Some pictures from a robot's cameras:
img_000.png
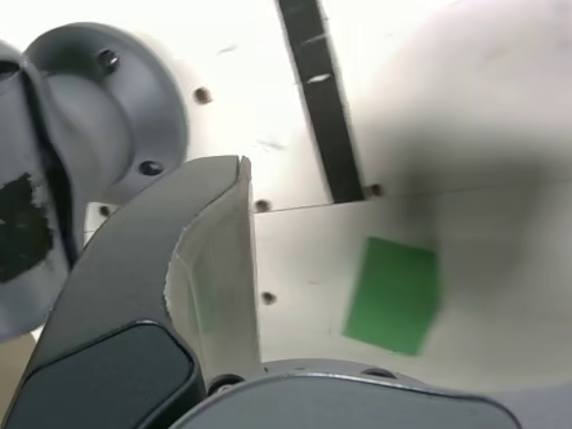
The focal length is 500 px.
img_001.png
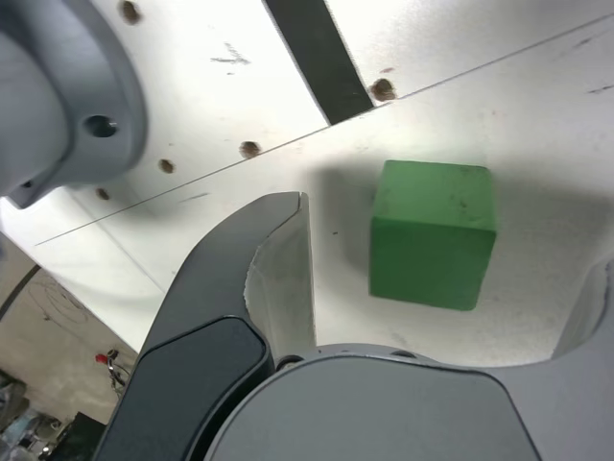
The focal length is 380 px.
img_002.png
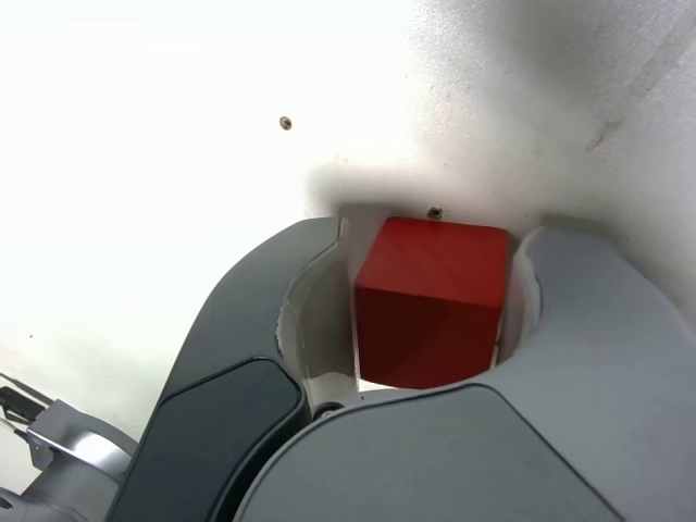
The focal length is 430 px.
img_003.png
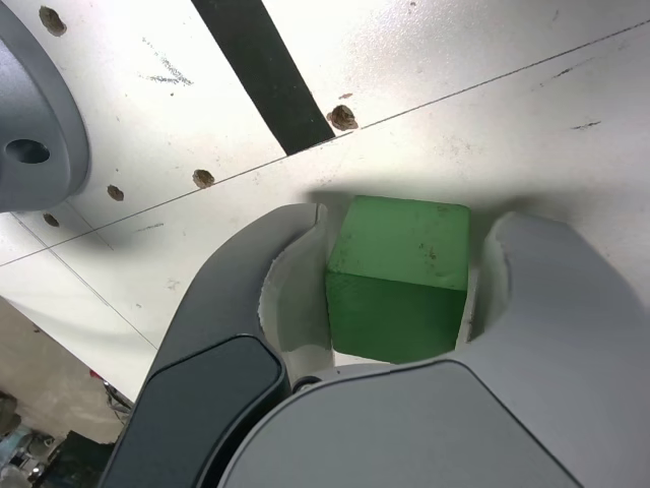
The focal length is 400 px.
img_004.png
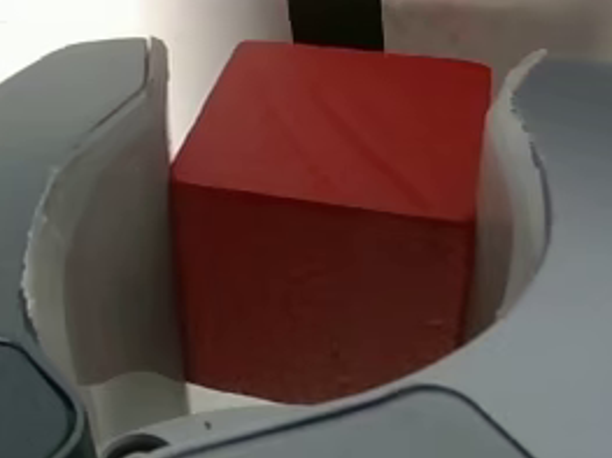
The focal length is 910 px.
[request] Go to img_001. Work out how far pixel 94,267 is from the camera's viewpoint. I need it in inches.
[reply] 10.9 in
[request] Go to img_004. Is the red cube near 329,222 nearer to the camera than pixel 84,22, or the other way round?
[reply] the red cube near 329,222
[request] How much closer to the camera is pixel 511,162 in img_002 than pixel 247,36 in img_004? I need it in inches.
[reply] 2.4 in
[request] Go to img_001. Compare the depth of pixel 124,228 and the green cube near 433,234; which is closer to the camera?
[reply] the green cube near 433,234
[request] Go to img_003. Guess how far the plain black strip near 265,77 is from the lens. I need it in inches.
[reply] 4.9 in
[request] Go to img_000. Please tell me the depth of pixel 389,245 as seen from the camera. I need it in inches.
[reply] 10.9 in
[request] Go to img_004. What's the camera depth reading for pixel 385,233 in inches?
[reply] 4.5 in
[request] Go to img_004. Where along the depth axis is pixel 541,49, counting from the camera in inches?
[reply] 7.1 in
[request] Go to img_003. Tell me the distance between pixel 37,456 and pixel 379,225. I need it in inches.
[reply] 179.7 in
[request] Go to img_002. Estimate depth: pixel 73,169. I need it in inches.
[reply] 7.3 in
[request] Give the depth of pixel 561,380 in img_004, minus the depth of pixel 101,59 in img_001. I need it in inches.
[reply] -3.3 in
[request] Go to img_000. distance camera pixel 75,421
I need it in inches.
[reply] 2.4 in
